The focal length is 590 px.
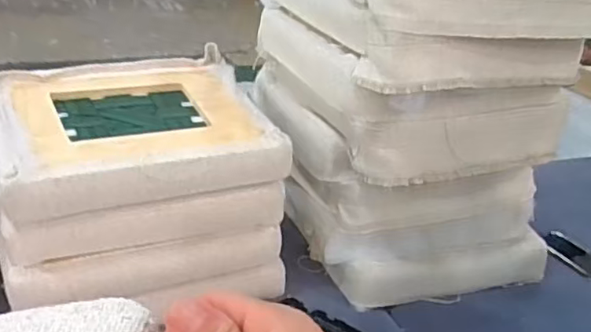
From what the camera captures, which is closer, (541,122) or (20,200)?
(20,200)

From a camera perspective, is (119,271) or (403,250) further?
(403,250)

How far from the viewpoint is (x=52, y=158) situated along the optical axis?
85.8 centimetres

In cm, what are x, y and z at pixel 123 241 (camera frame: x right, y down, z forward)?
(-26.6, 11.8, 93.4)

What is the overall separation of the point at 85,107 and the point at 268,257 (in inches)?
16.77

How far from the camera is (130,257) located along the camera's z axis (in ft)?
3.090

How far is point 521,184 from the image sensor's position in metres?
1.259

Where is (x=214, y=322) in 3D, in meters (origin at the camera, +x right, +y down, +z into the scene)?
(-0.036, 0.070, 0.267)

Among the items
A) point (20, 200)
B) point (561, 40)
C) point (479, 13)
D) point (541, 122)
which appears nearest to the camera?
point (20, 200)

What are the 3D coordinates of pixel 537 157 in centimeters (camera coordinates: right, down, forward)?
(48.6, -1.7, 117.4)

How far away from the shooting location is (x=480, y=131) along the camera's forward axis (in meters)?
1.056

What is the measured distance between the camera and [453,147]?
104.1 centimetres

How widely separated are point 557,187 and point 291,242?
107.9 cm

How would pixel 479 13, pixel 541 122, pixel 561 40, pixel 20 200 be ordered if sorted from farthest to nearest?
pixel 541 122 → pixel 561 40 → pixel 479 13 → pixel 20 200

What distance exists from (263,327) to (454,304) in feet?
3.312

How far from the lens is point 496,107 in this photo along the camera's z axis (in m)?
1.037

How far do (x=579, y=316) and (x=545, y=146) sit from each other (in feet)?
1.151

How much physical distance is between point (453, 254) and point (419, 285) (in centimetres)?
9.4

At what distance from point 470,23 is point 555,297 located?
65.0 cm

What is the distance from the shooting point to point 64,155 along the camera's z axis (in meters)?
0.872

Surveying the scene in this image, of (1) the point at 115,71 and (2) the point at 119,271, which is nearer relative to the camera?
(2) the point at 119,271

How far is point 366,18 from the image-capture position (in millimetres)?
919

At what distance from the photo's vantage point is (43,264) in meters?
0.897
